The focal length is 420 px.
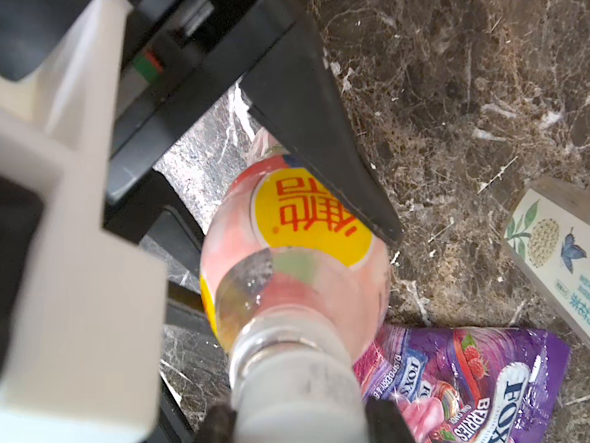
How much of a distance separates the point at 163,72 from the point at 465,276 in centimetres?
28.2

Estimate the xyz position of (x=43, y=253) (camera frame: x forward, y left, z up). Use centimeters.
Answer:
(5.5, 3.3, -0.4)

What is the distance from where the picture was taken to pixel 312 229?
12.6cm

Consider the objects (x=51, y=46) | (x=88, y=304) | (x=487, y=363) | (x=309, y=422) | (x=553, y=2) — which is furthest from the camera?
(x=487, y=363)

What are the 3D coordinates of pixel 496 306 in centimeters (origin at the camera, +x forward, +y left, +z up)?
(33.0, -15.8, -6.0)

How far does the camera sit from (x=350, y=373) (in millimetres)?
92

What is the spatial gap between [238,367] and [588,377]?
0.373 metres

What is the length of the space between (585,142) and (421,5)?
144 mm

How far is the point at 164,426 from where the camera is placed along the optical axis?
1.271ft

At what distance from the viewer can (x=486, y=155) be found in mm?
285

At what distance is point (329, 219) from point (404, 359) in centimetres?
21.7

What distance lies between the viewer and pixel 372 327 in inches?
5.33

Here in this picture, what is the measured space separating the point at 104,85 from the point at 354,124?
0.220 metres

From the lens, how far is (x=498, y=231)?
1.004ft

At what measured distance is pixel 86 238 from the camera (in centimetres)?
6.1

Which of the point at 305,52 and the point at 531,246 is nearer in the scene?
the point at 305,52

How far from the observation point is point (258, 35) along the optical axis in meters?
0.097

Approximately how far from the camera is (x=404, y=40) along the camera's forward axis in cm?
25.9

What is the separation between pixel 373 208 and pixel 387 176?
0.547 ft

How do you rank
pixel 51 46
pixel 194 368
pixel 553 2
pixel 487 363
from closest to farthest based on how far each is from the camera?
pixel 51 46 < pixel 553 2 < pixel 487 363 < pixel 194 368

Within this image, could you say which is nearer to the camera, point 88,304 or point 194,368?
point 88,304

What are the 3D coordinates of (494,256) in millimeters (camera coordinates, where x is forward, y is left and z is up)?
(314, -150, -23)

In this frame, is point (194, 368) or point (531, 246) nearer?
point (531, 246)
